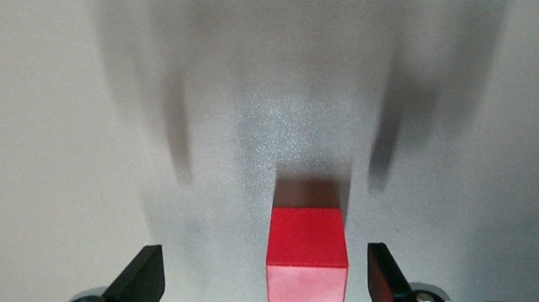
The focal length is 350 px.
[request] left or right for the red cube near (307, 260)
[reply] Right.
